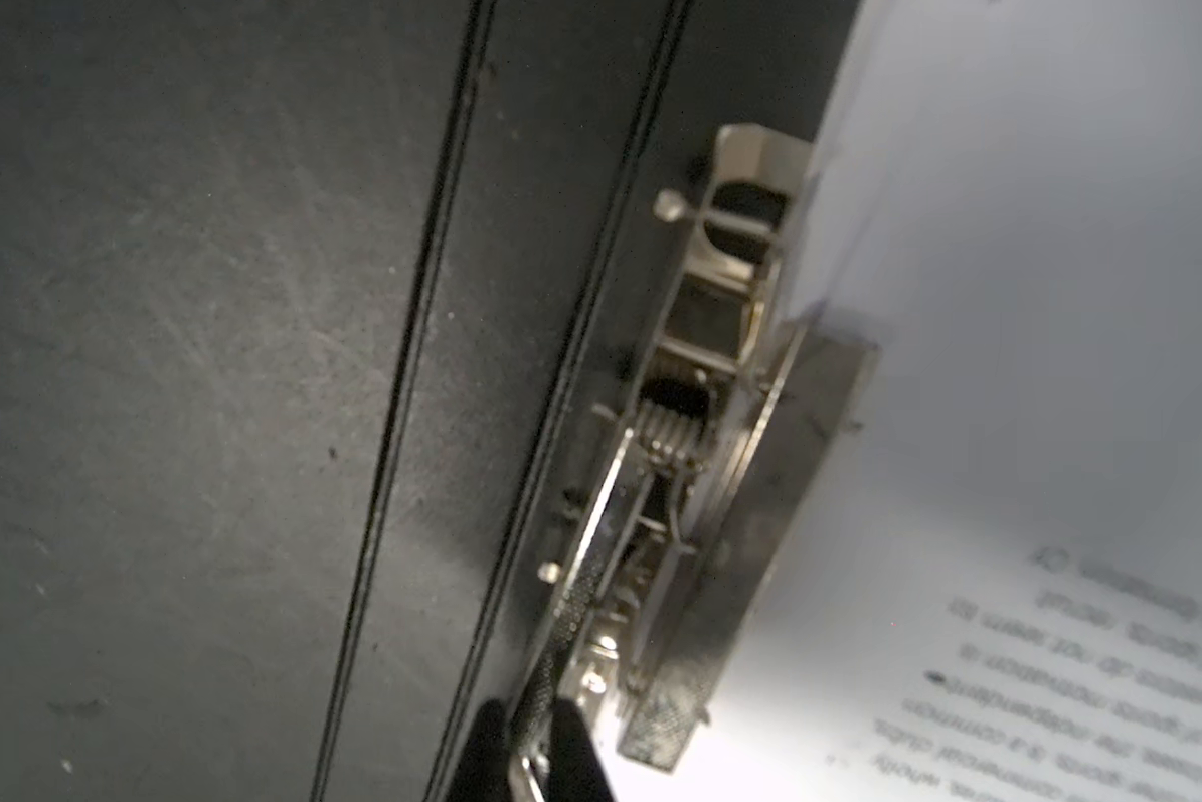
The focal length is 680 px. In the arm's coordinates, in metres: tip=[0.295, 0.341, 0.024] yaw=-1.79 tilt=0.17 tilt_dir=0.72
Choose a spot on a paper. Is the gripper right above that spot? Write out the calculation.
Paper: at (1126, 705)
Going straight down, the gripper lands at: (534, 680)
Gap right in the picture ≈ 0.082 m
Gap up in the picture ≈ 0.005 m (measured parallel to the ground, though from here the point appears below the landing spot)
Picture right, in the arm's axes = (cos(yaw), sin(yaw)) = (cos(-1.79), sin(-1.79)) = (-0.217, -0.976)
Picture up, in the arm's axes = (-sin(yaw), cos(yaw)) = (0.976, -0.217)
Move = gap right * picture right + gap up * picture up = 0.082 * (-0.217, -0.976) + 0.005 * (0.976, -0.217) = (-0.013, -0.081) m
Target = tip + move = (0.295, 0.341) + (-0.013, -0.081) = (0.282, 0.260) m
Distance to move = sqrt((-0.013)^2 + (-0.081)^2) = 0.082 m
Lined up (within 0.02 m)? 0.082 >= 0.02, so no
